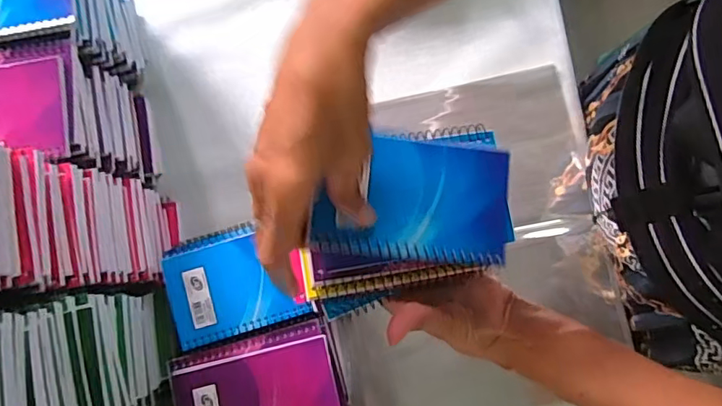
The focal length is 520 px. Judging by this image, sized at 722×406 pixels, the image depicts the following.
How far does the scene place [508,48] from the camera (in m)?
0.543

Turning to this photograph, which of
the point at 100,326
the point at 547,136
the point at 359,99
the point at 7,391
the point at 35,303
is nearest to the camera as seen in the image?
the point at 359,99

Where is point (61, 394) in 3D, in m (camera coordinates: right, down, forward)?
(-0.186, 0.120, 0.340)

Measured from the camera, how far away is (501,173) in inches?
13.73

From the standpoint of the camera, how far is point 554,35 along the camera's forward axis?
0.537 m

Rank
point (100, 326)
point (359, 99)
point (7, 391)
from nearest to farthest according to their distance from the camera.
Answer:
1. point (359, 99)
2. point (7, 391)
3. point (100, 326)

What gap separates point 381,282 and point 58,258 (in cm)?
22.3

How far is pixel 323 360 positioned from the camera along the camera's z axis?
445mm

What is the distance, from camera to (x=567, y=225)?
1.637ft

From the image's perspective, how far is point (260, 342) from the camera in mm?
456

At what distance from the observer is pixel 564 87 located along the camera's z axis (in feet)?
1.693

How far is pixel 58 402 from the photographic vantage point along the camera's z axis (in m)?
0.335

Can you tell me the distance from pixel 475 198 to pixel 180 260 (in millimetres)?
271

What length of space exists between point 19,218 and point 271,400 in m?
0.231

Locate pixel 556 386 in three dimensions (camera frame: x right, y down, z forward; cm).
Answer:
(13.7, 12.9, 35.2)

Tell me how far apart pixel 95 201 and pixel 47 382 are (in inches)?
5.86

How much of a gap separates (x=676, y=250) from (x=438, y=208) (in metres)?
0.171

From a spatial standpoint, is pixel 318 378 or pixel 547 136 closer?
pixel 318 378

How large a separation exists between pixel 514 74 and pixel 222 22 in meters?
0.319

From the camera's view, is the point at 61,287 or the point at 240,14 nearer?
the point at 61,287

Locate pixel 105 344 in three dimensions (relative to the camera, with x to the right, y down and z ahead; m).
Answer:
(-0.179, 0.101, 0.384)

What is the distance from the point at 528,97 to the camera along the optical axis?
53.0 centimetres
